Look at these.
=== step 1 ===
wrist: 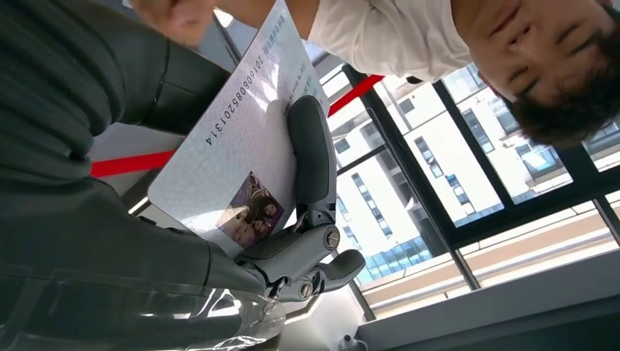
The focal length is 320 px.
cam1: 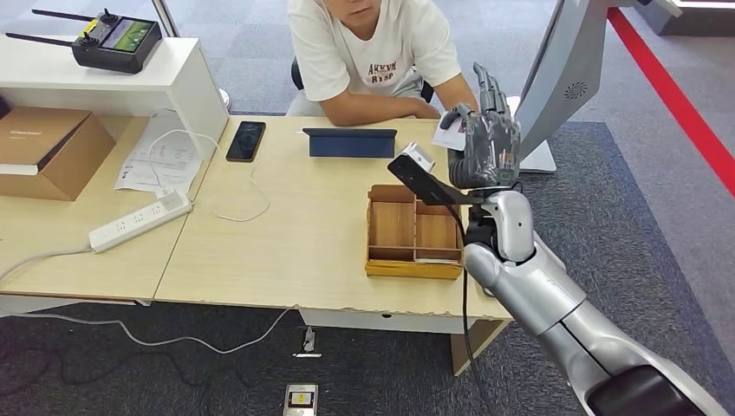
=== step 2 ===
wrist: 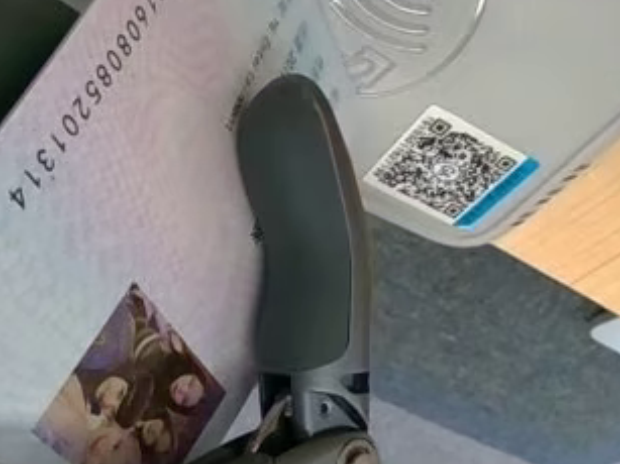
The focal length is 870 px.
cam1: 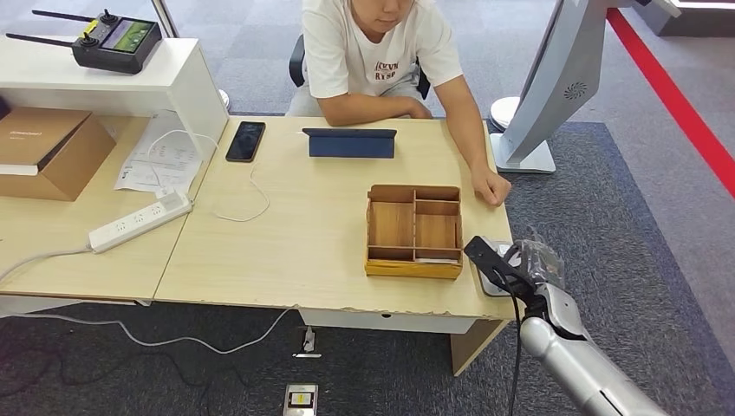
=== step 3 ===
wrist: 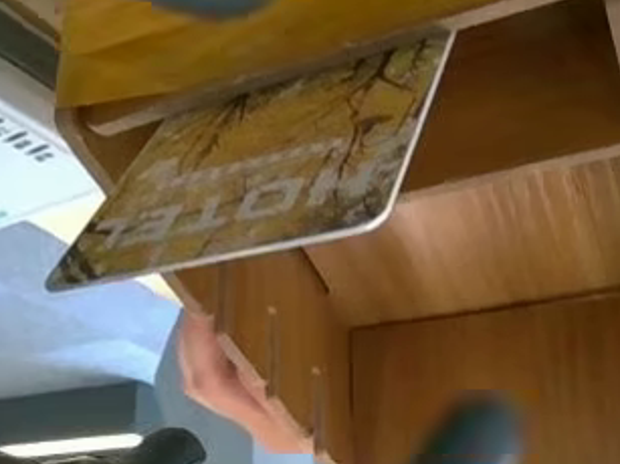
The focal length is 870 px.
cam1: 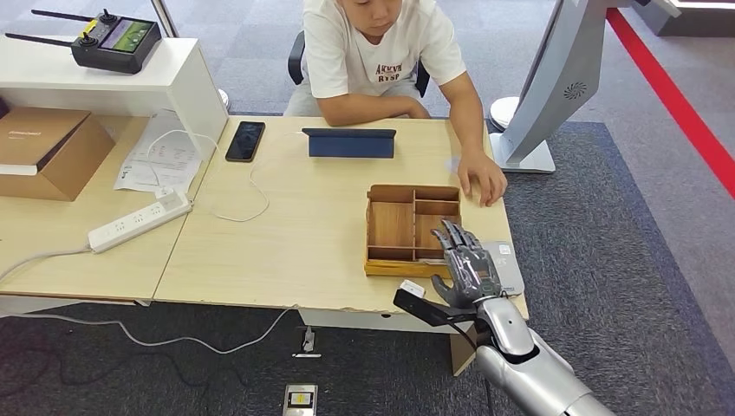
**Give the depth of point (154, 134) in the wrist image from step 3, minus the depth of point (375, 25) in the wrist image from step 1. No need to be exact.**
-48cm

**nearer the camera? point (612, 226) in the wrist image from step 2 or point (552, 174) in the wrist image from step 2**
point (552, 174) in the wrist image from step 2

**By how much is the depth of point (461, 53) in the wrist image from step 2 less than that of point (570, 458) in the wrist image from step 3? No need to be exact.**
8cm

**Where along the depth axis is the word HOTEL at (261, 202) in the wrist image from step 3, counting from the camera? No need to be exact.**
13cm

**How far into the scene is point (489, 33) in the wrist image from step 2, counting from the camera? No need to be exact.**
14cm

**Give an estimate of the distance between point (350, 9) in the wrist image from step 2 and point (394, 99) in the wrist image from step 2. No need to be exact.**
2cm

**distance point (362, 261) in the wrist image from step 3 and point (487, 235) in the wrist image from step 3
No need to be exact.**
4cm

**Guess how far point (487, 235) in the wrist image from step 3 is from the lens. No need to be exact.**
24cm

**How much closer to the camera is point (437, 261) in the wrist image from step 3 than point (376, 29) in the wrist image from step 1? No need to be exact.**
41cm

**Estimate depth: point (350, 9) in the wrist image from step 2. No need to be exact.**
14cm

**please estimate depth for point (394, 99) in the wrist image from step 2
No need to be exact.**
15cm

